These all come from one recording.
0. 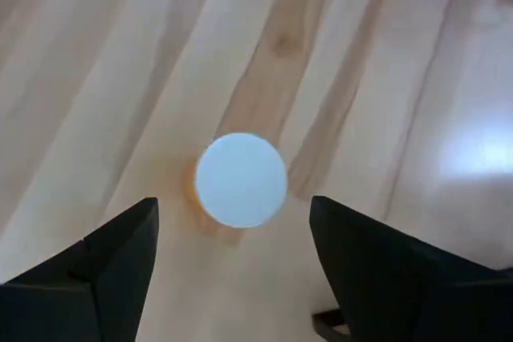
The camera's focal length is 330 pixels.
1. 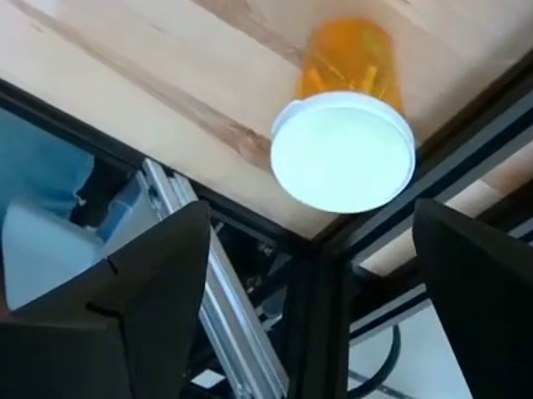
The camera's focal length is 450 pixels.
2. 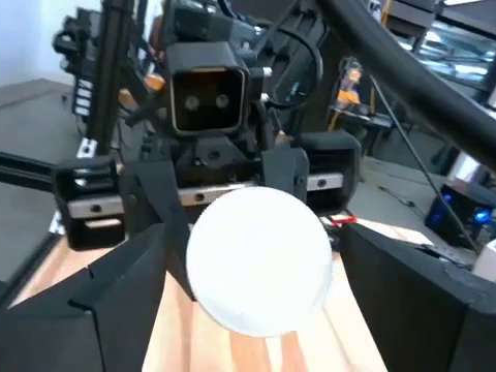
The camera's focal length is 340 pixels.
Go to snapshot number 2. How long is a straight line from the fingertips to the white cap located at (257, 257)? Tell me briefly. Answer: approx 12 millimeters
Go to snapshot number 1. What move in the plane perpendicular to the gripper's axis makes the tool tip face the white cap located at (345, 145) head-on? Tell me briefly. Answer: I'd say 10 millimeters to the right and 8 millimeters up.
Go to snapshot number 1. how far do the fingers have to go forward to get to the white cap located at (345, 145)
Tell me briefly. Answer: Around 35 millimeters to go.
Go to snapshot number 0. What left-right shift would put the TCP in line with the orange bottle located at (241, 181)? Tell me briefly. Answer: Something like 4 millimeters to the right.
